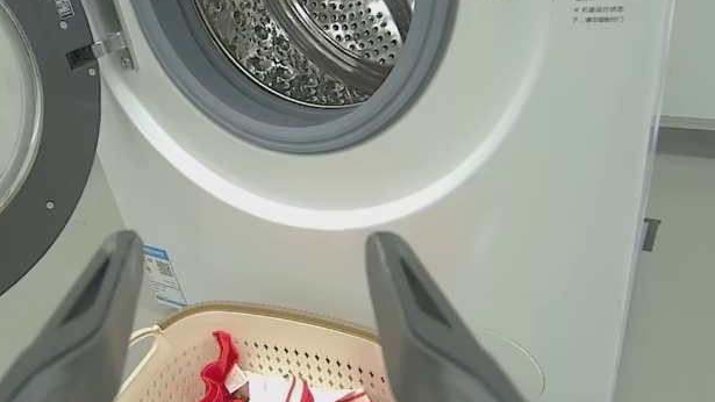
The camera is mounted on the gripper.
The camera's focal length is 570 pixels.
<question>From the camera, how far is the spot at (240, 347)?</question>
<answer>60.1 centimeters</answer>
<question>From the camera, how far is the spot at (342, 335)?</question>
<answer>54.8 centimeters</answer>
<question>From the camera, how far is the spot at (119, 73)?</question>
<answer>57.6 centimeters</answer>
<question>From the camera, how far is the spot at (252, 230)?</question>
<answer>59.7 centimeters</answer>
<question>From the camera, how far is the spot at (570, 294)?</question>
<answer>48.7 centimeters</answer>
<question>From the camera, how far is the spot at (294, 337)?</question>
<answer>57.3 centimeters</answer>
